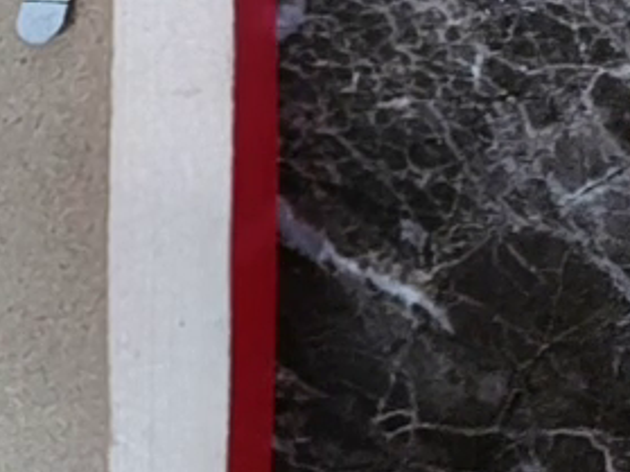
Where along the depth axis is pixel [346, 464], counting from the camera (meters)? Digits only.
0.103
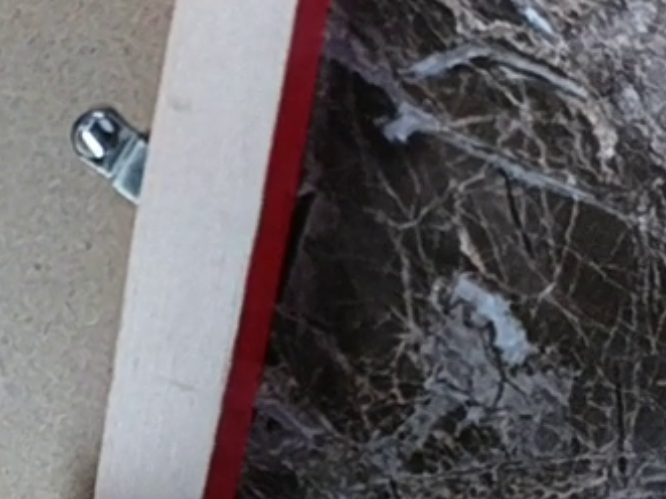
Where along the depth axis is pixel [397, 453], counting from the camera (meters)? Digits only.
0.102
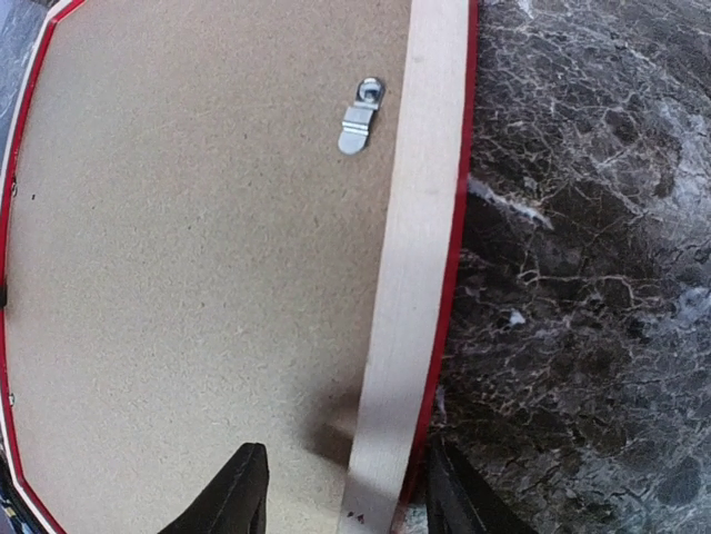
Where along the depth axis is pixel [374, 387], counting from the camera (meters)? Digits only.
0.100
